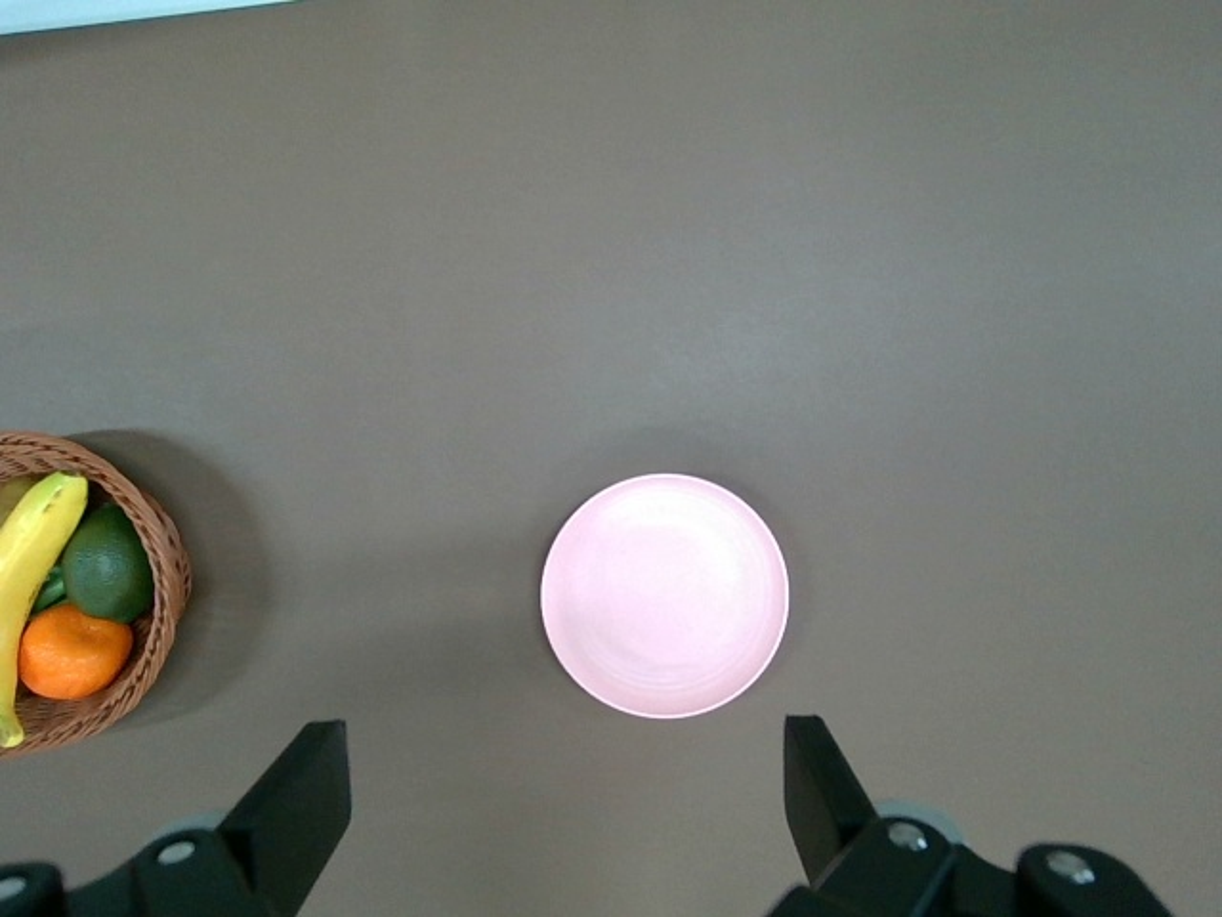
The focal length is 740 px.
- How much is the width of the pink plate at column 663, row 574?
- 19.4 centimetres wide.
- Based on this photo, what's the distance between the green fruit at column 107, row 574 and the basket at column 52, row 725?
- They're about 13.7 centimetres apart.
